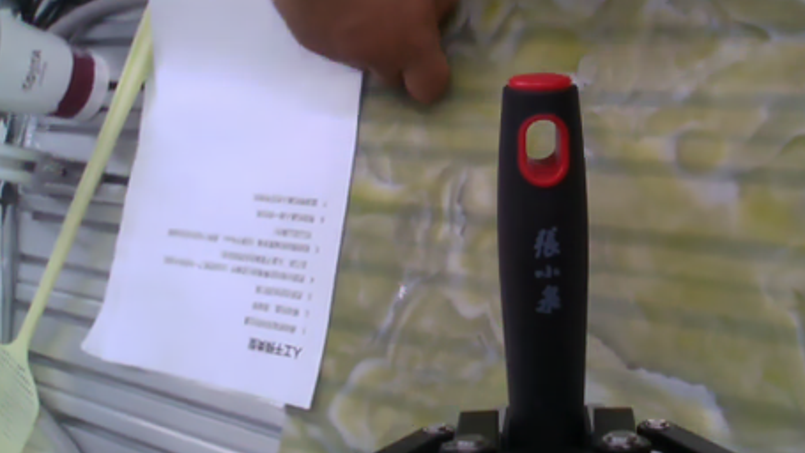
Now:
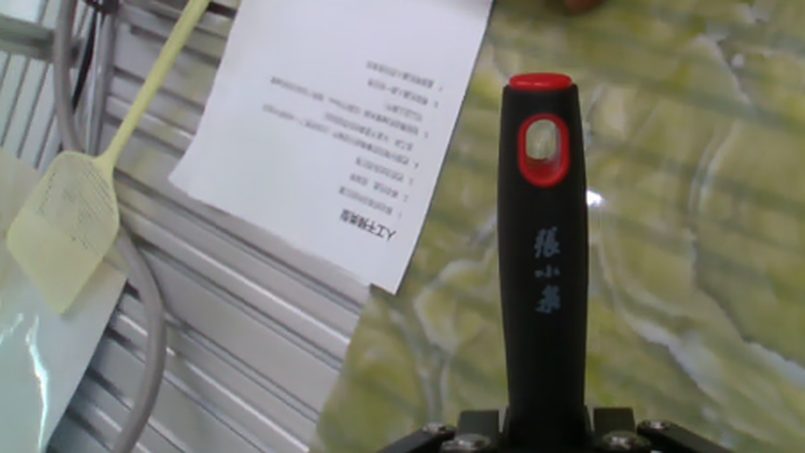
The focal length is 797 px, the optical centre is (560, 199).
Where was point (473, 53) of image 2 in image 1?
[348, 165]
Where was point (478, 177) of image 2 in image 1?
[371, 278]
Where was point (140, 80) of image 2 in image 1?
[45, 261]
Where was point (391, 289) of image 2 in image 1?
[305, 404]
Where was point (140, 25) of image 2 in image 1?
[41, 210]
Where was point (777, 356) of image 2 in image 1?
[660, 376]
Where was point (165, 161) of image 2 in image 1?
[77, 333]
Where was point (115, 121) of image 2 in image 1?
[25, 305]
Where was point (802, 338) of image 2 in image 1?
[678, 354]
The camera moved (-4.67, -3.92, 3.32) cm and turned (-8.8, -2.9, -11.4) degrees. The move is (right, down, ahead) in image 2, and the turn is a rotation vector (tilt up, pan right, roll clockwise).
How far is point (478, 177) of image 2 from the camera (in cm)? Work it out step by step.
Match in image 1: (371, 278)
Lens distortion: small
Corrected for the turn = (371, 278) rotated by (8.8, 2.9, 11.4) degrees = (413, 121)
Disparity in x = 413 - 478 = -65 px
Pixels from centre = 413 - 560 = -147 px
Depth = (focal length · move right - pixels from centre · move ahead) / disparity = (797 · (-4.67) - (-147) · 3.32) / (-65) = (-3721.99 - (-488.04)) / (-65) = -3233.95 / (-65) = 49.8 cm
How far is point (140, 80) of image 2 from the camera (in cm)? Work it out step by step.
Match in image 1: (45, 261)
Lens distortion: small
Corrected for the turn = (45, 261) rotated by (8.8, 2.9, 11.4) degrees = (106, 42)
Disparity in y = 42 - 80 = -38 px
Pixels from centre = 42 - 199 = -157 px
Depth = (focal length · move down - pixels from centre · move ahead) / disparity = (797 · (-3.92) - (-157) · 3.32) / (-38) = (-3124.24 - (-521.24)) / (-38) = -2603 / (-38) = 68.5 cm
